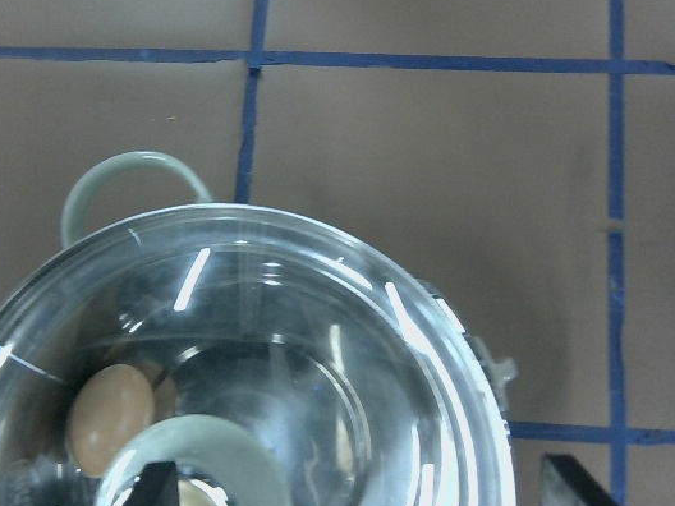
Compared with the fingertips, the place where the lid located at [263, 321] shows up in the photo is higher.
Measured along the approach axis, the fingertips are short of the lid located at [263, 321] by 17.0 centimeters.
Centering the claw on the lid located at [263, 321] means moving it 3.8 centimeters left and 0.3 centimeters up.
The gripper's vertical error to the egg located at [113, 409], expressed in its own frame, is 3.6 centimeters down.
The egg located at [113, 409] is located 18.4 centimeters from the end effector's fingertips.
